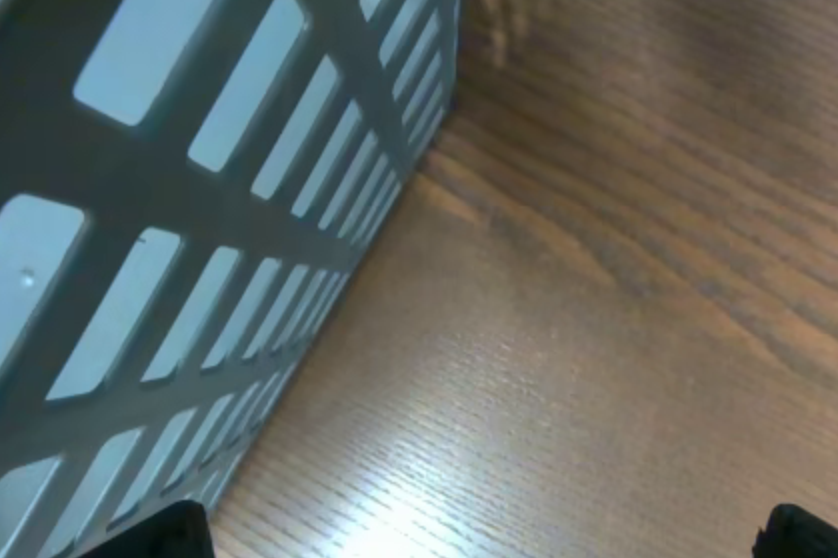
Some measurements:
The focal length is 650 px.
Q: For alignment with the grey slotted basket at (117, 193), how should the TCP move across and up or down in its own frame? Answer in meters.
A: Left by 0.040 metres, then up by 0.052 metres.
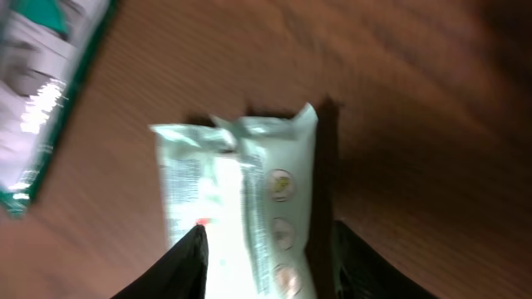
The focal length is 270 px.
Q: For alignment with the packet at (54, 28), how should the TCP move across and up or down in its own frame? Answer in meters.
A: Left by 0.128 metres, then up by 0.070 metres.
